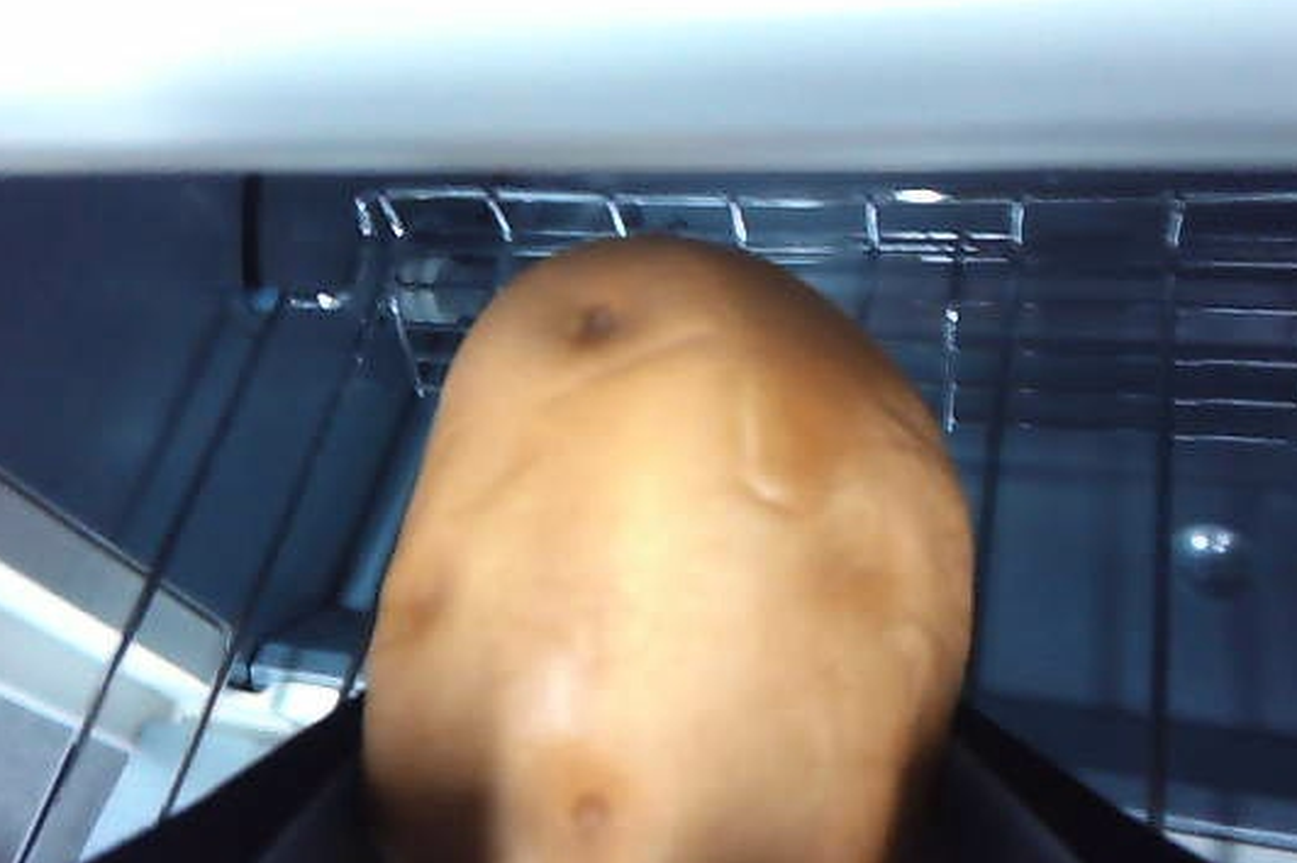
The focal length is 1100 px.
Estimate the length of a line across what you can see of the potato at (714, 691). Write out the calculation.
True size ≈ 5.1 cm
Endpoints: (379, 614), (940, 743)
Size in pixels = sqrt((940 - 379)^2 + (743 - 614)^2) = 576 px
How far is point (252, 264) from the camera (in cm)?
20.2
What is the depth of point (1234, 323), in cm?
19.9
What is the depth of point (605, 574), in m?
0.084
